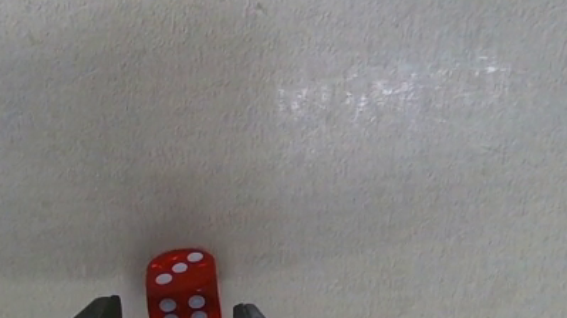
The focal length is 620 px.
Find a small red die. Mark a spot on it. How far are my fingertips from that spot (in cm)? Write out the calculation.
Where the fingertips would meet: at (175, 313), depth ≈ 14.8 cm
Small red die: at (182, 294), depth ≈ 15.2 cm
Ahead = object depth − fingertip depth = 15.2 − 14.8 = 0.4 cm
Right of the fingertips ≈ 0.1 cm
Down from the fingertips ≈ -0.4 cm
Straight-line distance = √(ahead² + right² + down²) = √(0.4² + 0.1² + (-0.4)²) = 0.6 cm
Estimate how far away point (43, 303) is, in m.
0.166
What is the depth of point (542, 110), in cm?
14.2
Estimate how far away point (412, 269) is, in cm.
16.5
